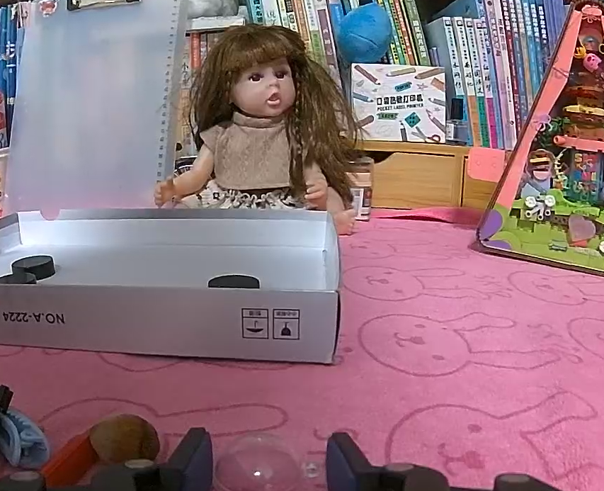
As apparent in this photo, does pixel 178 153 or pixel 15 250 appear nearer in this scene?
pixel 15 250

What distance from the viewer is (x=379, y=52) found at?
24.69 inches

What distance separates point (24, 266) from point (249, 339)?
0.703 ft

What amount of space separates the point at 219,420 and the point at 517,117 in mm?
610

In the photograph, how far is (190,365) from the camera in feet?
0.788

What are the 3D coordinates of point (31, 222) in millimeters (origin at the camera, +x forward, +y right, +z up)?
(464, -260, 29)

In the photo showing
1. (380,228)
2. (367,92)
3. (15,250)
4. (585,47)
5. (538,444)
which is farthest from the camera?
(367,92)

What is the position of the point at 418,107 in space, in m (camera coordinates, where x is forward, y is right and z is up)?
(0.632, 0.145, 0.174)

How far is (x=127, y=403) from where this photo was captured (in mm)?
205

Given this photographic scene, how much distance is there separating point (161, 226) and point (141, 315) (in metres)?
0.230

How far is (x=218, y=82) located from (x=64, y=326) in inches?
14.42

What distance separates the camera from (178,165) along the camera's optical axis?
59.0 cm

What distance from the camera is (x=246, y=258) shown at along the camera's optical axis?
41.8cm

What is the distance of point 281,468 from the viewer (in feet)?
0.550

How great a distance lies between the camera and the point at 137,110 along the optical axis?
0.582 m

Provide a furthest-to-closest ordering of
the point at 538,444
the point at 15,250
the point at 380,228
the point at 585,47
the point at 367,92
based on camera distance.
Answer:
the point at 367,92 > the point at 380,228 > the point at 15,250 > the point at 585,47 > the point at 538,444

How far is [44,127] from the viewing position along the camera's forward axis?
23.13 inches

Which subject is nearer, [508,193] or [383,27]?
[508,193]

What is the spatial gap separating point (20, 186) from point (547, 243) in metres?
0.584

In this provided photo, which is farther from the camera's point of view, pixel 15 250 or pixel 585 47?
pixel 15 250

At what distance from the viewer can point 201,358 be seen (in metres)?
0.247

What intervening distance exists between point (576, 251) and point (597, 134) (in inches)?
4.30

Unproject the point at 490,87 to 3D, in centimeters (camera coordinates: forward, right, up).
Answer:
(63.3, 24.2, 20.9)
